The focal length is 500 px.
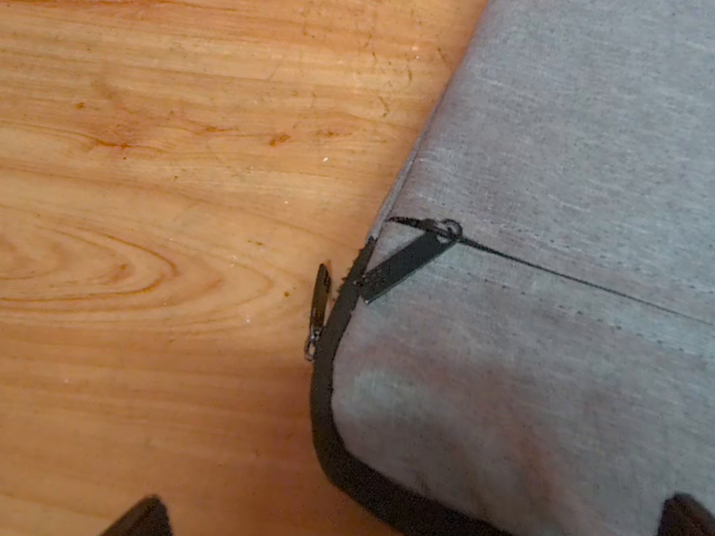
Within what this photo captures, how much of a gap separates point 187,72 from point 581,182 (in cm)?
18.5

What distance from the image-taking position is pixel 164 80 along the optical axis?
24.1 centimetres

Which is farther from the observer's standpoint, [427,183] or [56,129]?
[56,129]

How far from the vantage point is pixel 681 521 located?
0.084 meters

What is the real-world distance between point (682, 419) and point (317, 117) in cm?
17.3

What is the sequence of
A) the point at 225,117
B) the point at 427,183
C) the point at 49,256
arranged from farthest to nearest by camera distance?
the point at 225,117
the point at 49,256
the point at 427,183

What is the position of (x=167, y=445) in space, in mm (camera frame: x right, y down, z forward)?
(-57, 51, 166)

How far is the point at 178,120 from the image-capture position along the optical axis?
0.751 feet

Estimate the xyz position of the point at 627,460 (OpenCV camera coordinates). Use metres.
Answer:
(0.070, 0.046, 0.126)

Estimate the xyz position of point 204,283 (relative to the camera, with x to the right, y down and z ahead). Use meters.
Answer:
(-0.054, 0.004, 0.191)

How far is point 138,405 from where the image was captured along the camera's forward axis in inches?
6.82

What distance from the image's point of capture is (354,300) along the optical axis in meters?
0.153

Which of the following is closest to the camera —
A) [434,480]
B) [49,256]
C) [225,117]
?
[434,480]

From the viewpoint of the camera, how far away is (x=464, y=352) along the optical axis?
0.141 meters

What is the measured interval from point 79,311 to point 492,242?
0.478 ft

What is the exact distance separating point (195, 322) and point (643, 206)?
0.508 ft

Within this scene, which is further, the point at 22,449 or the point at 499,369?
the point at 22,449

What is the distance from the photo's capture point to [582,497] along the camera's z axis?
12.5cm

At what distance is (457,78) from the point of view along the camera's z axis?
0.188m

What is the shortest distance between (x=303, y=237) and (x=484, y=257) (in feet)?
0.245

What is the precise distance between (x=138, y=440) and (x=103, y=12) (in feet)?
0.689

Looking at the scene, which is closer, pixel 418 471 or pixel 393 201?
pixel 418 471

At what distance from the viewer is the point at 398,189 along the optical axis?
167 millimetres
